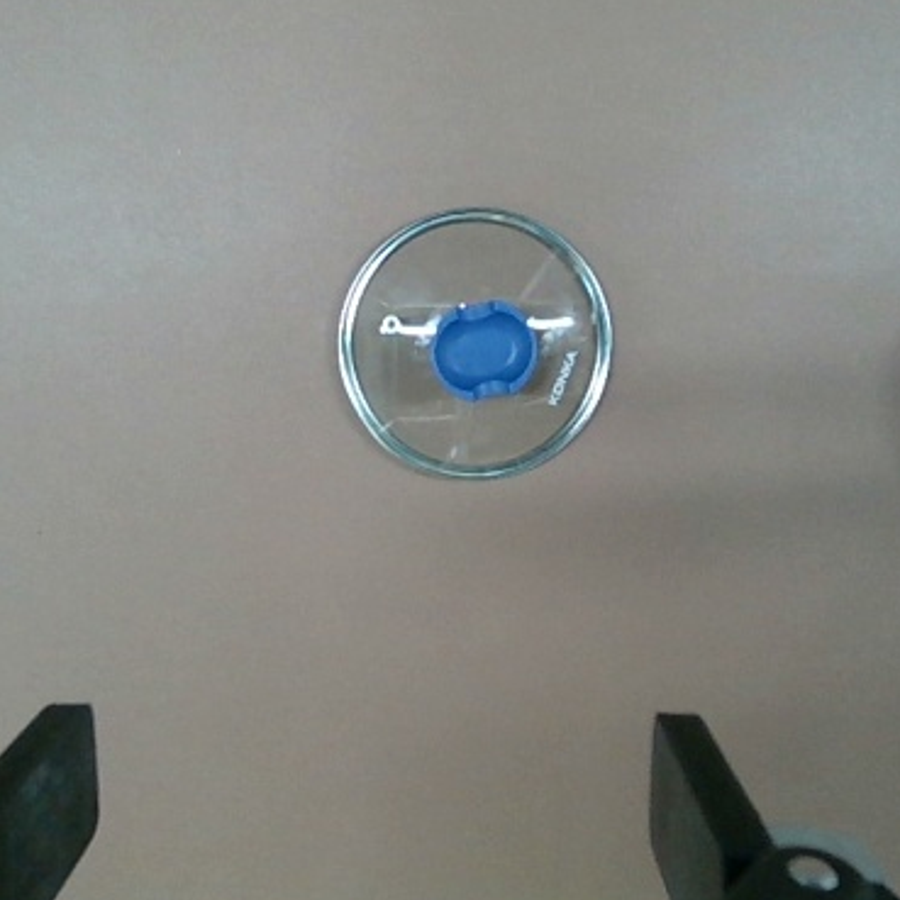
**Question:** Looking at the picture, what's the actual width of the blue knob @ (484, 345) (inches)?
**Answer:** About 2.4 inches.

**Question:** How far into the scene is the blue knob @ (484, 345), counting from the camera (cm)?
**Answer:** About 54.8 centimeters.

